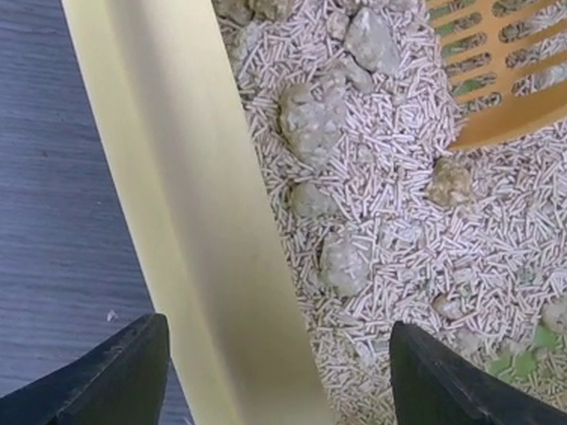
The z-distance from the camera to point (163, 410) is two hundred forty-eight millimetres.
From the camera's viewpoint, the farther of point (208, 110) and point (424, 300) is point (424, 300).
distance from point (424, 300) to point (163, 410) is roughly one hundred twenty-one millimetres
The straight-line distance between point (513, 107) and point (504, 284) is seventy-four millimetres.
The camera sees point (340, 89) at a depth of two hundred thirty-nine millimetres.
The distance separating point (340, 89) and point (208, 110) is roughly one hundred thirty millimetres.
